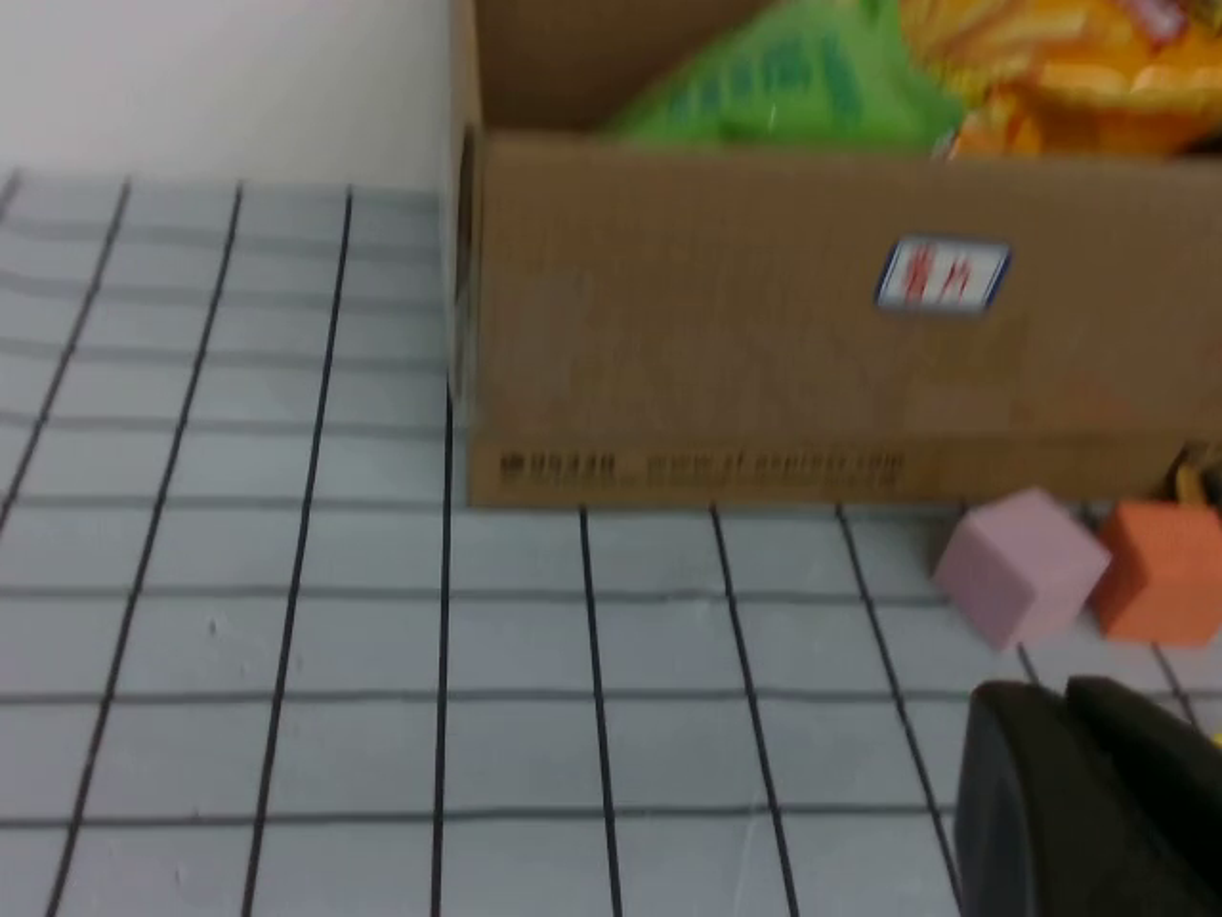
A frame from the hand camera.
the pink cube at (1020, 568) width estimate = 5.2 cm
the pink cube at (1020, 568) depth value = 37.5 cm
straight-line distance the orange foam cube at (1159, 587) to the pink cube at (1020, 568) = 5.1 cm
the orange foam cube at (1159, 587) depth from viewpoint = 38.5 cm
